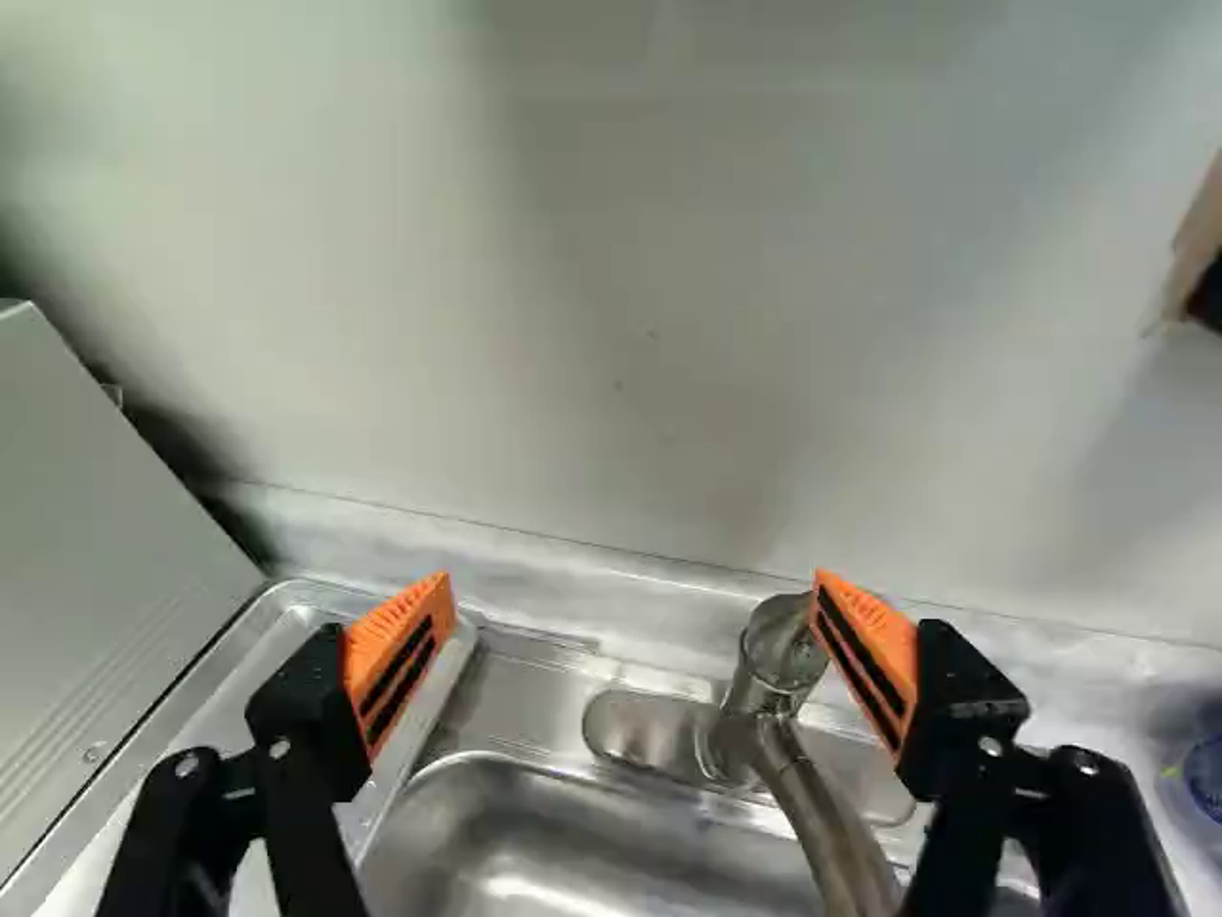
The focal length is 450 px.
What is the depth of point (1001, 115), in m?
0.160
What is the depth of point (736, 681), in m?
0.280
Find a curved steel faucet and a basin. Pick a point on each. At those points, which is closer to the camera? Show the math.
Curved steel faucet: pixel (749, 740), depth: about 26.4 cm
Basin: pixel (489, 835), depth: about 40.1 cm
Comparison: 26.4 < 40.1
Answer: curved steel faucet
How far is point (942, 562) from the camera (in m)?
0.312
